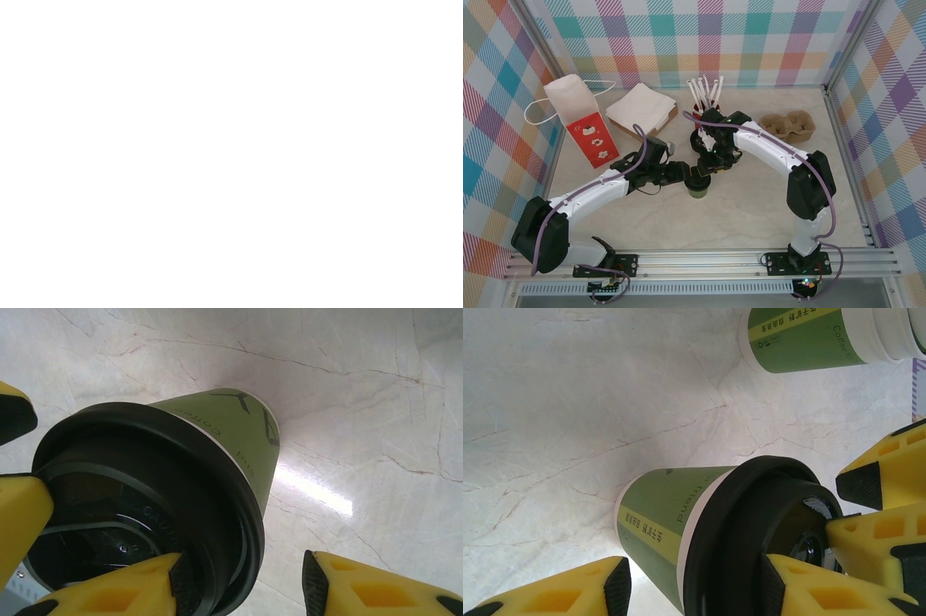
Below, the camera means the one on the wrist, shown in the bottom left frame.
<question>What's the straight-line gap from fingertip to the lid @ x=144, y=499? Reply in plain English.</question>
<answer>The lid @ x=144, y=499 lies roughly 3.7 cm from the fingertips.</answer>
